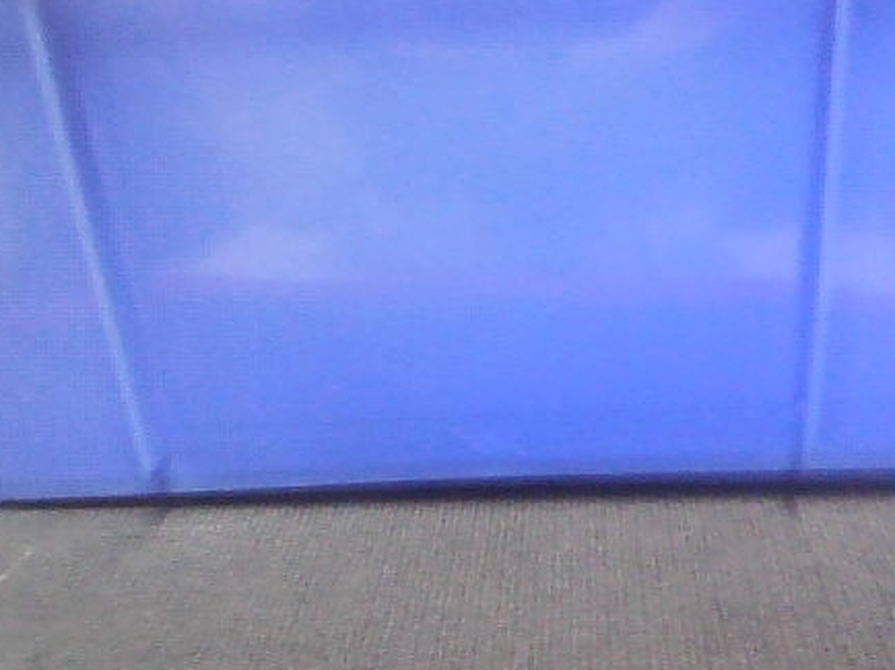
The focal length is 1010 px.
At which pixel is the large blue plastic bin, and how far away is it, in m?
(788, 157), 0.261 m
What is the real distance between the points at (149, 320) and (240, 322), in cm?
2.7
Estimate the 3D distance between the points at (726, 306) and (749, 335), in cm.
1.1
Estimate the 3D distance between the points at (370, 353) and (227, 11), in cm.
9.7
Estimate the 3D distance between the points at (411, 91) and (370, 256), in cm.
4.6
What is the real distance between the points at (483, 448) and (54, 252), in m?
0.132
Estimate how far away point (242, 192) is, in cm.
26.7
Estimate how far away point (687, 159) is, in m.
0.261
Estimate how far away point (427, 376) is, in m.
0.290
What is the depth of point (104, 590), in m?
0.283
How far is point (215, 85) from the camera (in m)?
0.256
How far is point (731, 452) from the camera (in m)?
0.301
